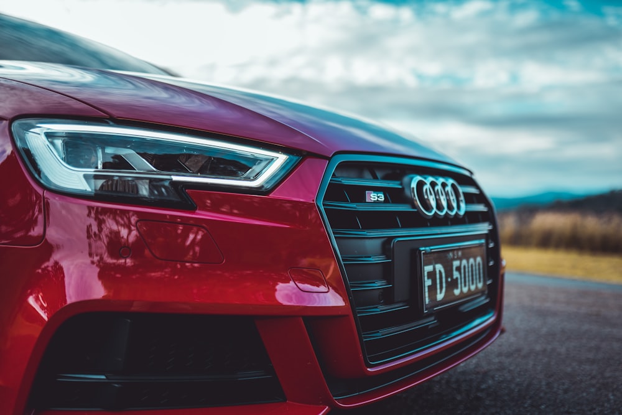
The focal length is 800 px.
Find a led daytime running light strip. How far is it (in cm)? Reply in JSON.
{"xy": [178, 140], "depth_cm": 161.7}
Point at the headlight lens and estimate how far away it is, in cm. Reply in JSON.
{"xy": [139, 162], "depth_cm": 157.3}
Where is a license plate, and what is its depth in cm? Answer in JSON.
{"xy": [453, 274], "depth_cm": 206.4}
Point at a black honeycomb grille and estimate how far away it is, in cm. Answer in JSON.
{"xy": [155, 363], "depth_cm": 157.0}
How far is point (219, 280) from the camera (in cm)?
154.7
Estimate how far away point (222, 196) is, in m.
1.58
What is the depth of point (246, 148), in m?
1.67
